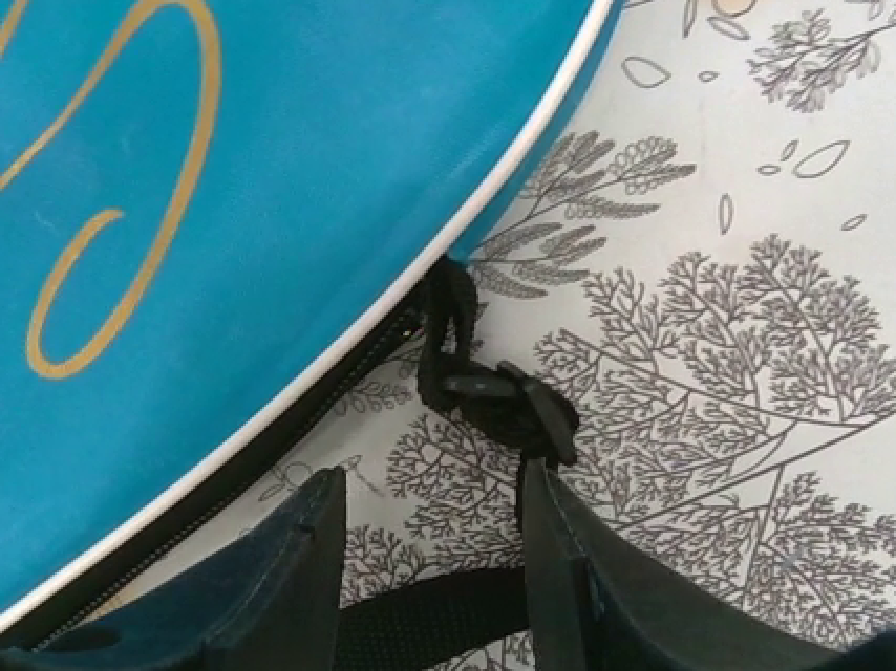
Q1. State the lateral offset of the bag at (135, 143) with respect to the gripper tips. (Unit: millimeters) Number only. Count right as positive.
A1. -54

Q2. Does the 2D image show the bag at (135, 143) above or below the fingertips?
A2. above

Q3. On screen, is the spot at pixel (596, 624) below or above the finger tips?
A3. below

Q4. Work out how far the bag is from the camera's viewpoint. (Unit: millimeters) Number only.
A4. 149

